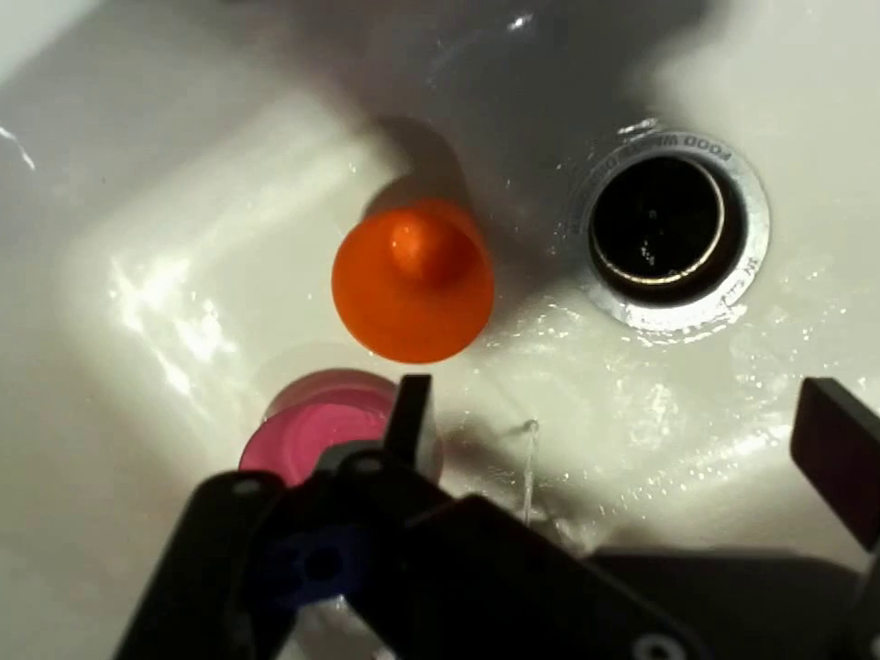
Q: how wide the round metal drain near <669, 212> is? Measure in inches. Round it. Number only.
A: 4
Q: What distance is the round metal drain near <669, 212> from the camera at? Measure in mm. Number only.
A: 383
